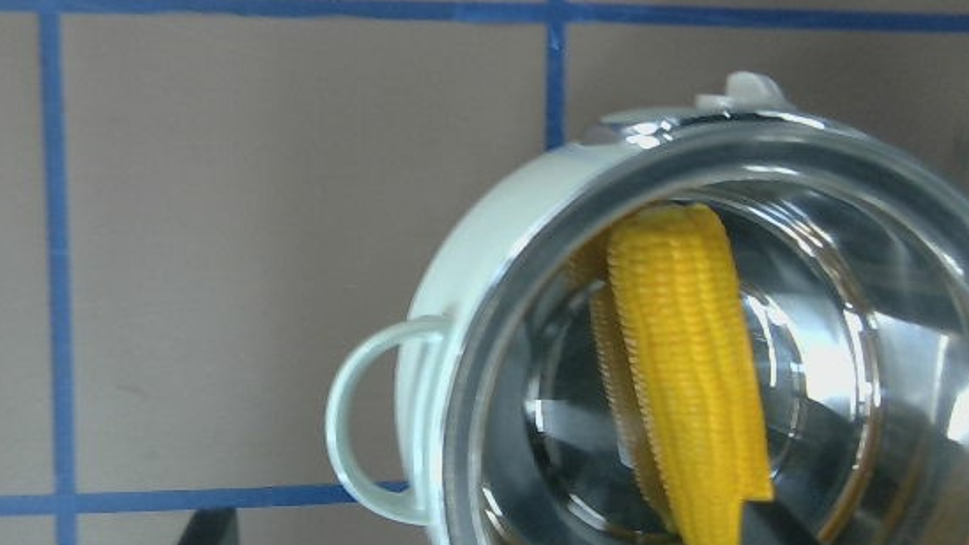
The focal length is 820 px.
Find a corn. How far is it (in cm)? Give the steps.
Location: (671, 269)
Opposite edges: (645, 423), (759, 397)
Size in the image = sqrt((759 - 645)^2 + (423 - 397)^2) = 117 px
Real size: about 4.6 cm
Depth = focal length * real size / size in the image = 820 * 4.6 / 117 = 32.2 cm
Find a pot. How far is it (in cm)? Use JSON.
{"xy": [856, 245], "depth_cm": 34.0}
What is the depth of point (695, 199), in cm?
33.7
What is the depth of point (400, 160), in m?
0.402
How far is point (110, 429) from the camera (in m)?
0.394
